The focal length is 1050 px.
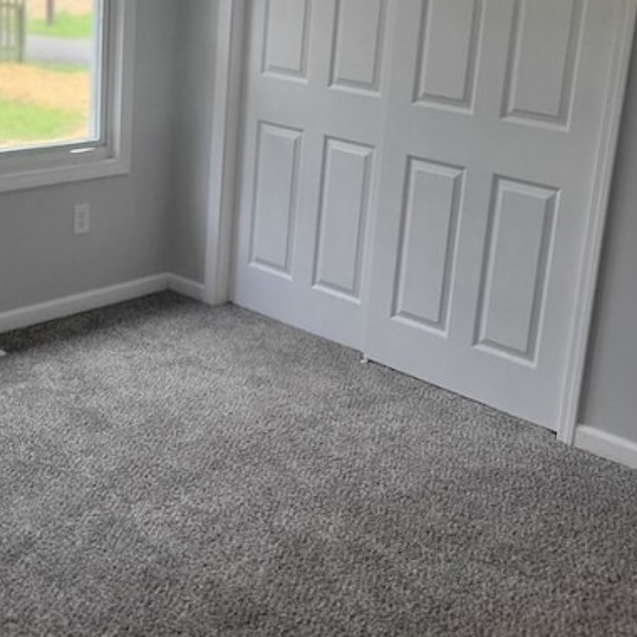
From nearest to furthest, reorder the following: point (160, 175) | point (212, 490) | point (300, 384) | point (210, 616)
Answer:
point (210, 616)
point (212, 490)
point (300, 384)
point (160, 175)

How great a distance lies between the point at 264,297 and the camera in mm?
4093

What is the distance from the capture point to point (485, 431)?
3298 millimetres

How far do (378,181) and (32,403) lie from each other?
1357 mm

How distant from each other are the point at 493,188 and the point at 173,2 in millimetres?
1518

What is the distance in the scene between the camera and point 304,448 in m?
3.10

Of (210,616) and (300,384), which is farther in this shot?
(300,384)

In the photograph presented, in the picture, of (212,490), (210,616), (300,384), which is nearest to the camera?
(210,616)

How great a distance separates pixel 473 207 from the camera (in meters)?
3.35

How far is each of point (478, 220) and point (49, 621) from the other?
5.94 feet

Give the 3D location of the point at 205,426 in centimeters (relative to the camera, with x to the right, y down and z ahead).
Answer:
(-34, 32, 318)

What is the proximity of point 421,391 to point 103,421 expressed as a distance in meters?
1.06

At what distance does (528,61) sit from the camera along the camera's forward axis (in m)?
3.14

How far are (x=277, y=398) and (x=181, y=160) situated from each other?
1223mm

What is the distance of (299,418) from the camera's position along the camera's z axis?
328 centimetres

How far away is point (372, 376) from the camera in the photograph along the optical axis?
11.9 ft

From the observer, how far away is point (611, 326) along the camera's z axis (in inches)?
122

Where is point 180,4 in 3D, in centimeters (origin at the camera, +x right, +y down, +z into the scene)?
(-53, -122, 397)

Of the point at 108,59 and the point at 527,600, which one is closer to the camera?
the point at 527,600

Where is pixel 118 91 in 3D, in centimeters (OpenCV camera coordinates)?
(-76, -86, 389)

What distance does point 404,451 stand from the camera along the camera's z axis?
3.13 metres

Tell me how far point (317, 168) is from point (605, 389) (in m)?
1.30

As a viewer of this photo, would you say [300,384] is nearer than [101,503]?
No
